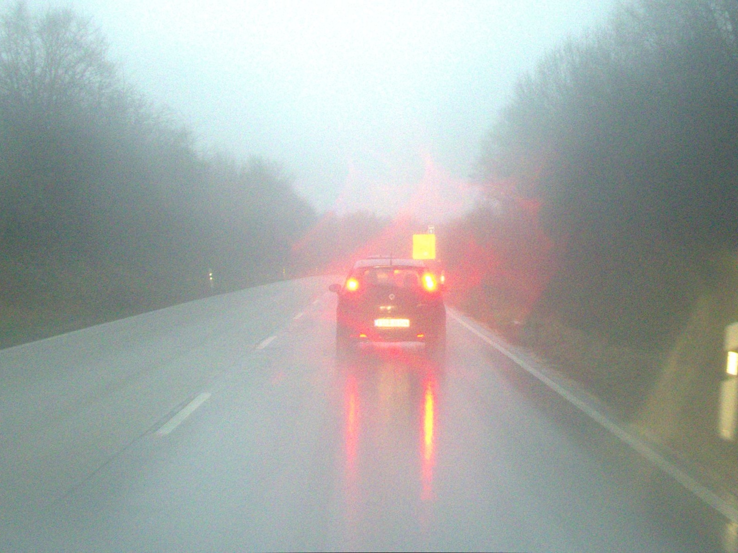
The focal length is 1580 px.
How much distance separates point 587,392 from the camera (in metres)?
17.6

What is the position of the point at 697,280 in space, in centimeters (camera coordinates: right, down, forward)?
(269, 4, 1294)

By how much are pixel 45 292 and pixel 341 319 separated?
20.9 metres

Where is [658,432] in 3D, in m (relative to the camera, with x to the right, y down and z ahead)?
(2.51, 1.35, 13.66)

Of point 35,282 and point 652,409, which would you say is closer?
point 652,409

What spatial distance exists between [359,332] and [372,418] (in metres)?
1.27

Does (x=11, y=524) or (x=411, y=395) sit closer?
(x=11, y=524)

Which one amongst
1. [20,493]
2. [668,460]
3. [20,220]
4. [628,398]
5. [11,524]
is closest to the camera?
[11,524]

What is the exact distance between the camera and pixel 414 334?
22.9 metres

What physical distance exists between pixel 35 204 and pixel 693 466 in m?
37.6

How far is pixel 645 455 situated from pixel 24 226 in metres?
37.6

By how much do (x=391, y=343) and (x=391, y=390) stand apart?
2.22 feet

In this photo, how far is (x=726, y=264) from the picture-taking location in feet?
41.9

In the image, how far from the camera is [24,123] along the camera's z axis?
54279 millimetres

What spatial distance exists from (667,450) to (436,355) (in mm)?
10333

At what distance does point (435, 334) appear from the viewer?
22.9 meters

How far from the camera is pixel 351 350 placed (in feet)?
74.1

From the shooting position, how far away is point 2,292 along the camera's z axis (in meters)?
37.7

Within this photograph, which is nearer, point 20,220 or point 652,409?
point 652,409

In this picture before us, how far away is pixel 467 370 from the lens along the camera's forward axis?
22.8 m

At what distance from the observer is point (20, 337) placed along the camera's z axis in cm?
2568

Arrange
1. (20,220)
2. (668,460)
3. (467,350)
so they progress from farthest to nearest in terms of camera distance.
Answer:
1. (20,220)
2. (467,350)
3. (668,460)

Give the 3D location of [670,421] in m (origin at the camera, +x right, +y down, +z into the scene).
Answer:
(2.86, 1.37, 14.98)
